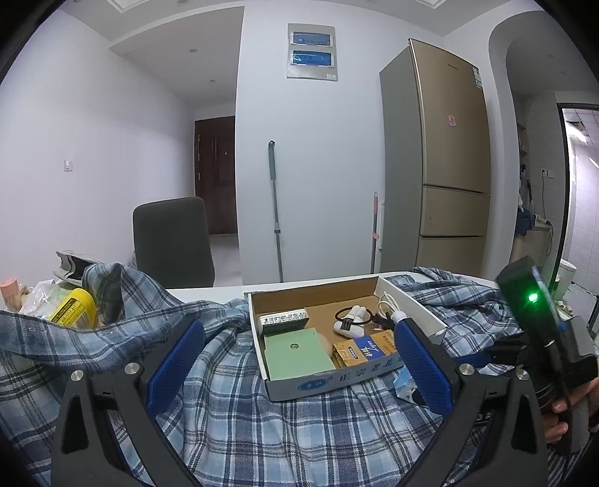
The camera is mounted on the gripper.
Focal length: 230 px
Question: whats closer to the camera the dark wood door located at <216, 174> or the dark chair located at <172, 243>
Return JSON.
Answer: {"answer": "dark chair"}

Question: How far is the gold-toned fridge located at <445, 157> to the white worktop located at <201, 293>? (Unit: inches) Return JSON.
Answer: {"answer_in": 45.4}

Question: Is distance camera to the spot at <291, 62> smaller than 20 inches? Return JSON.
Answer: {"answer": false}

